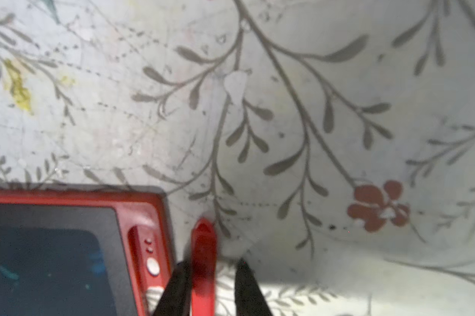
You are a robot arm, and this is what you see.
Getting the TCP in line with the red stylus at <203, 255> takes 0.004 metres left and 0.011 metres up.
